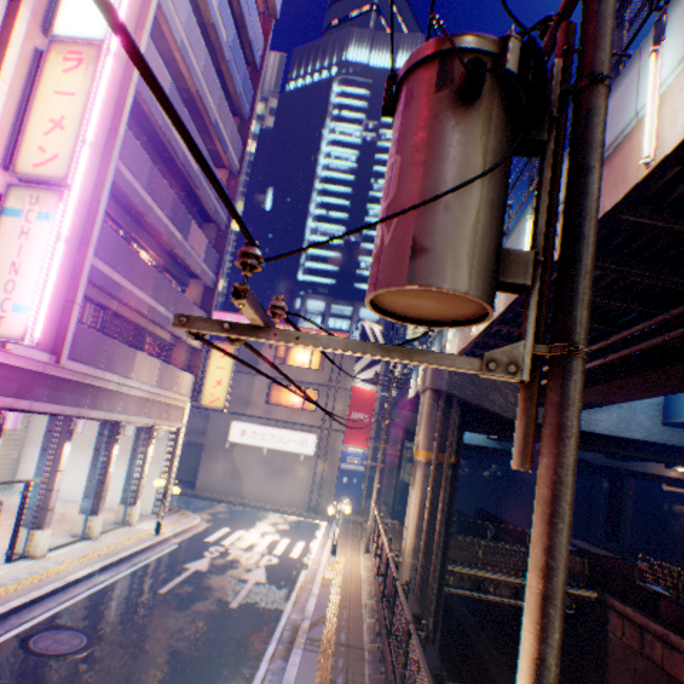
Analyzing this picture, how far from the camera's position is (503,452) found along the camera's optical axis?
4578 cm

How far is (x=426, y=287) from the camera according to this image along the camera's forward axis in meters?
2.57

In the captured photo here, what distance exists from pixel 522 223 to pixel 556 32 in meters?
9.91

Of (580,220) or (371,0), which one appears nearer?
(580,220)

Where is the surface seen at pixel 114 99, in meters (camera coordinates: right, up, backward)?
(-6.73, 7.11, -13.89)

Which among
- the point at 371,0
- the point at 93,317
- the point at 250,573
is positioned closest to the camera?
the point at 250,573

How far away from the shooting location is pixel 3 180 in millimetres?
10197

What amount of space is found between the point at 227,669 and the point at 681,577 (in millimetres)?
16642

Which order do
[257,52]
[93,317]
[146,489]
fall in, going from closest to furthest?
[93,317]
[146,489]
[257,52]

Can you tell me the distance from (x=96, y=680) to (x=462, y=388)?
16.2 metres

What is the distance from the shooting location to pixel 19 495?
66.4ft

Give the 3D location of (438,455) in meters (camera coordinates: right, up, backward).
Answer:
(4.22, -5.05, -19.88)

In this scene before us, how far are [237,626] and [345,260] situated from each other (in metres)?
56.8

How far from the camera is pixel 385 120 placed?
69379 mm

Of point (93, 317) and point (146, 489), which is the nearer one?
point (93, 317)

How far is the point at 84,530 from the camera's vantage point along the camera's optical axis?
15389mm

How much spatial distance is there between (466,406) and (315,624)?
12.5 m

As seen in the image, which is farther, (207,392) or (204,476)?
(204,476)

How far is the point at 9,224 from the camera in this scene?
31.8ft

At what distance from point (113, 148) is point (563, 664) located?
29566mm

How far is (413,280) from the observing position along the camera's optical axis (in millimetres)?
2603

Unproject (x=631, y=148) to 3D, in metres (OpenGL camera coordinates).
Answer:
(4.59, 3.02, -7.67)

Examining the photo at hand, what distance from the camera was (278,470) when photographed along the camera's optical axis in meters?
31.1
